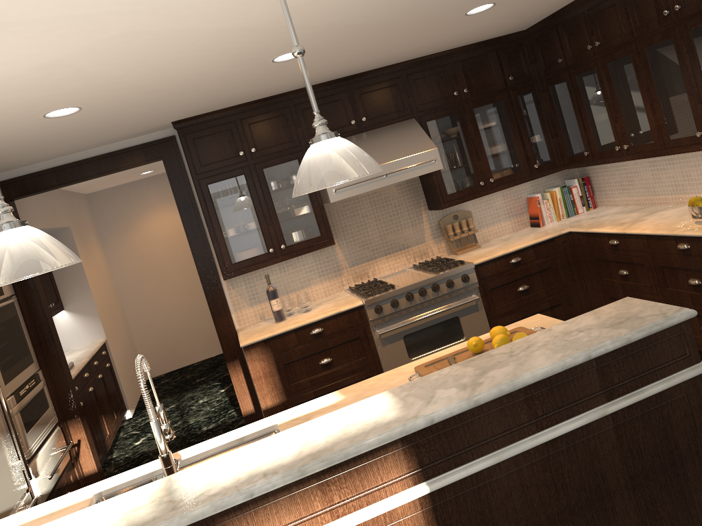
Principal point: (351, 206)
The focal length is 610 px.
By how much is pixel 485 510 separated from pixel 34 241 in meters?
1.54

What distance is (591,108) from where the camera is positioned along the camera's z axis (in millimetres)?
4691

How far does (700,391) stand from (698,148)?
233 centimetres

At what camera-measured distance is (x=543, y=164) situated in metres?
5.22

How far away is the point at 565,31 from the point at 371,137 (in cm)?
172

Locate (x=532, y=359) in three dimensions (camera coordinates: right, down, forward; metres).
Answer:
(0.58, 0.49, 1.93)

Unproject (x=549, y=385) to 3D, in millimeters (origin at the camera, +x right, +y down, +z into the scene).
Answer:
(610, 554, 1859)

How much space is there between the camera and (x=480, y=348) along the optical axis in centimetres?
258

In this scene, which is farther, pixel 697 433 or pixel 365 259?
pixel 365 259

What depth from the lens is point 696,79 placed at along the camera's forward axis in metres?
3.67

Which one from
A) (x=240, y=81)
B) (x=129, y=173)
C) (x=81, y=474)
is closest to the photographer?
(x=240, y=81)

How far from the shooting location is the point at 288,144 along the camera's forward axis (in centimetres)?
471

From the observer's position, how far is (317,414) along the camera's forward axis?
2.53m

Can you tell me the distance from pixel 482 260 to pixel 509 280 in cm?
29

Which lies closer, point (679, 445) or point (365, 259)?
point (679, 445)

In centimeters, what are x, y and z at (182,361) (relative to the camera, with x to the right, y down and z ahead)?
(-228, 210, 818)

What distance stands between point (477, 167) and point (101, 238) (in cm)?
528

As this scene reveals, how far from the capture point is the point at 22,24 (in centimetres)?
195

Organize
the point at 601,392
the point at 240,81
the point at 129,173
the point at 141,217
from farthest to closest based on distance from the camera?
the point at 141,217 → the point at 129,173 → the point at 240,81 → the point at 601,392

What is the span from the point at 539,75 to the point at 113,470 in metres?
4.97

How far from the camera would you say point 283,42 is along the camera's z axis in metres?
3.15

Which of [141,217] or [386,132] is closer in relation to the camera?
[386,132]

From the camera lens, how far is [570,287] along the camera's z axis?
16.0ft
